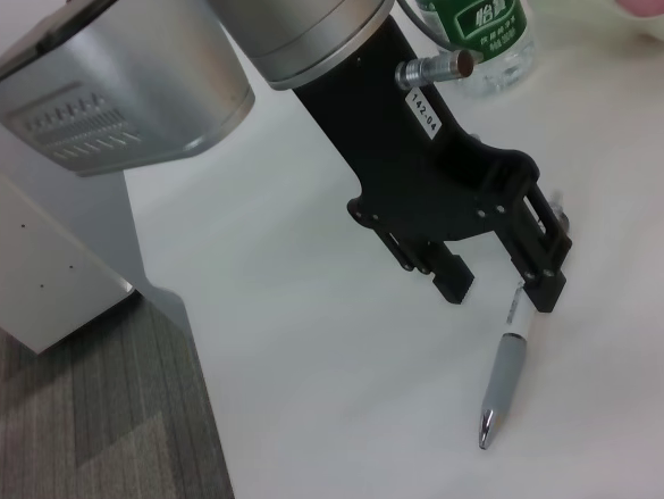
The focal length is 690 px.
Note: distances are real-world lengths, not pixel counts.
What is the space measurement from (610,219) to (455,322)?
0.310 feet

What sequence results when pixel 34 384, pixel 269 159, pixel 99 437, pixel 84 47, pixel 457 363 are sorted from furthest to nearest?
pixel 34 384, pixel 99 437, pixel 269 159, pixel 457 363, pixel 84 47

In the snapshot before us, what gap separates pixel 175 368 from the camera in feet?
5.368

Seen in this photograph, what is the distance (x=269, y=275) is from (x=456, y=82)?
0.609 ft

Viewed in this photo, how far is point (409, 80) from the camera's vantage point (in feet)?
0.722

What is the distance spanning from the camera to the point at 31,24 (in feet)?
2.557

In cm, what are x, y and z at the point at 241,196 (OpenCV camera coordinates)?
(-7.2, -4.2, 54.6)

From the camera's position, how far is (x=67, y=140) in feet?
0.543

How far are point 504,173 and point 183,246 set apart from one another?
34.1 centimetres

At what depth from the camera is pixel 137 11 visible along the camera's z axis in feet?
0.417

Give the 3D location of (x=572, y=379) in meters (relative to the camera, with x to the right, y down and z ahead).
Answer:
(0.107, 0.058, 0.307)

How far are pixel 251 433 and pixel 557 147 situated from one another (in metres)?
0.242

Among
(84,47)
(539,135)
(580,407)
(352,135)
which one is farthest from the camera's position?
(539,135)

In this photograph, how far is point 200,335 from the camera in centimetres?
45.7

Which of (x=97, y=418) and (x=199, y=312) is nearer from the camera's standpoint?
(x=199, y=312)

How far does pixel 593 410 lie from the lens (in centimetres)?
29.4

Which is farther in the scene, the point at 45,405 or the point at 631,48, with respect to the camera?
the point at 45,405

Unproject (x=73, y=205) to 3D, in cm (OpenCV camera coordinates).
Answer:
(-33.4, -5.7, 89.6)

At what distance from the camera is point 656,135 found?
1.233 feet

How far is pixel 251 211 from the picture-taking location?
524 millimetres

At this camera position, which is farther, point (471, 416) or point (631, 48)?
point (631, 48)

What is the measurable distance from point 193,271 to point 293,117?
0.164 meters

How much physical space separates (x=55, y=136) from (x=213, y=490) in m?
1.288
